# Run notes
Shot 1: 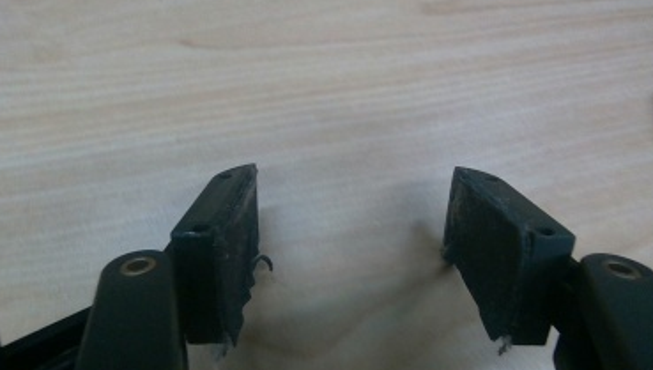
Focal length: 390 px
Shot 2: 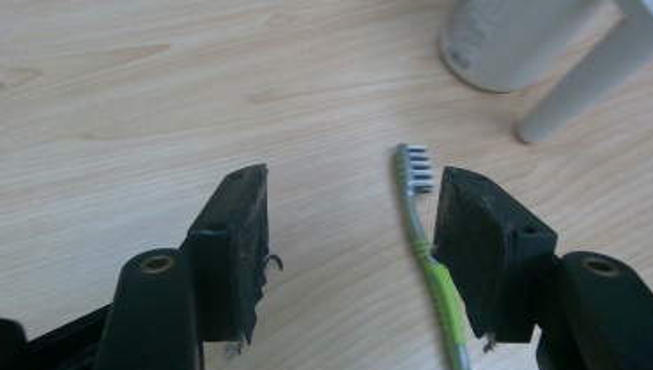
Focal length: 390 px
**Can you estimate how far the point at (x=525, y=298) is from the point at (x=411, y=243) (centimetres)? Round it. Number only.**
13

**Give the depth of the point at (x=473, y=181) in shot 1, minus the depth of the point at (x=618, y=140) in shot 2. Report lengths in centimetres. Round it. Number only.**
-17

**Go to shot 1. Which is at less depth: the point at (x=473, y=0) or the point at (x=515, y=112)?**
point at (x=515, y=112)

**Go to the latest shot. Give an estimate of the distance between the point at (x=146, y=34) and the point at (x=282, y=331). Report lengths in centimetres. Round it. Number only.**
20

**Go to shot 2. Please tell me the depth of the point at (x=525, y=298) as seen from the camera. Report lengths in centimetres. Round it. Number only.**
8

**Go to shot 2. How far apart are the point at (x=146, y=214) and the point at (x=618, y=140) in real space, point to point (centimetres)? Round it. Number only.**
29

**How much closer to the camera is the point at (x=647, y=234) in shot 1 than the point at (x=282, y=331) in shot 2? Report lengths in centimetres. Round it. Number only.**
6

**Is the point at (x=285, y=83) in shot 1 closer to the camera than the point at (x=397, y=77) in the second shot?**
yes

